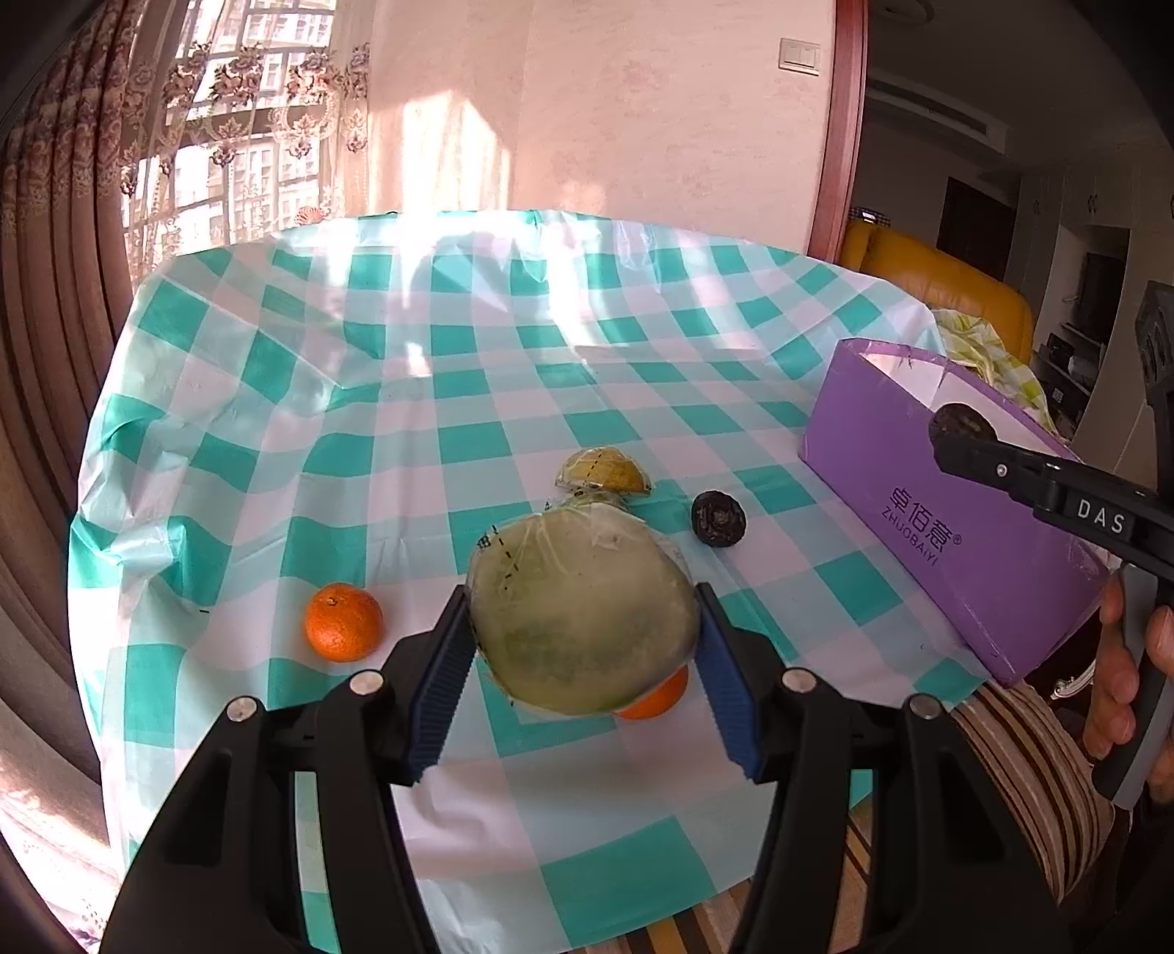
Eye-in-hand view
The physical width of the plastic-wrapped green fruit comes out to 2 inches.
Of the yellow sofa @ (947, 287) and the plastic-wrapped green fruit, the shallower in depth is the plastic-wrapped green fruit.
